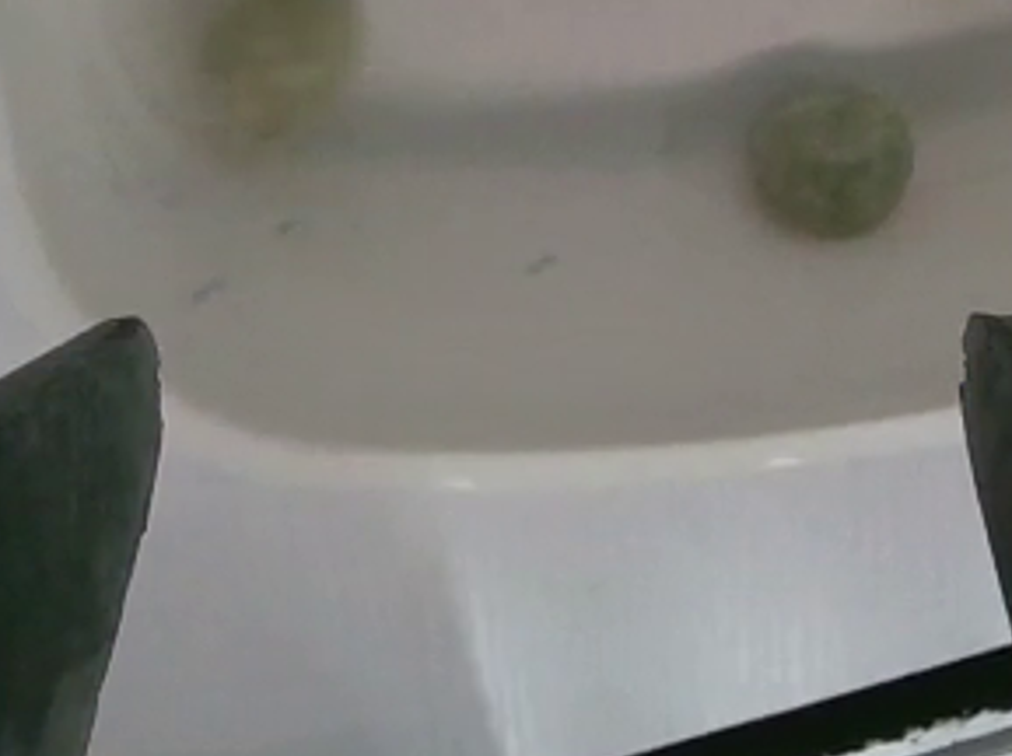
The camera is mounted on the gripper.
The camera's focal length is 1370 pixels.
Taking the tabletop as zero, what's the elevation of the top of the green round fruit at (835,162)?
27 mm
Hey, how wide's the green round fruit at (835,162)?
35 mm
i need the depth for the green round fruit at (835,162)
283 mm
